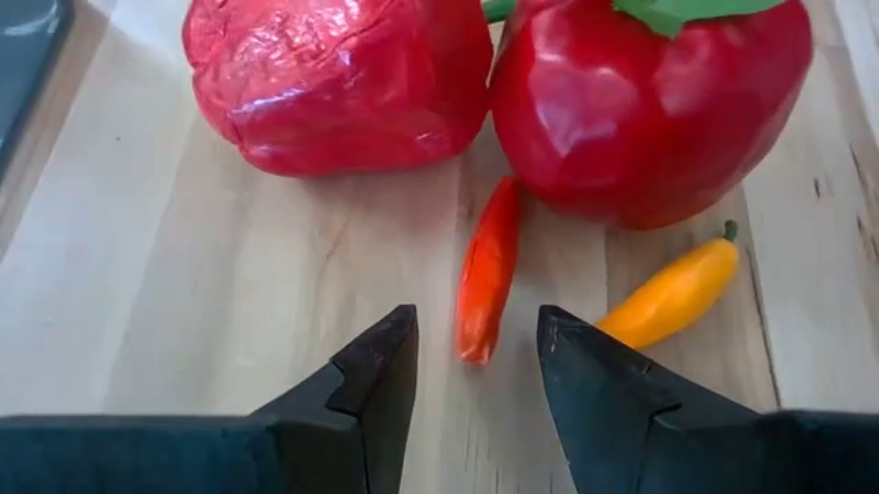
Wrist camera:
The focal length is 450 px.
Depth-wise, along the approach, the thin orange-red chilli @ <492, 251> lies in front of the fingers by 0.6 in.
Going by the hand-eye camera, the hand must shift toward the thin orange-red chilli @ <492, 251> up.
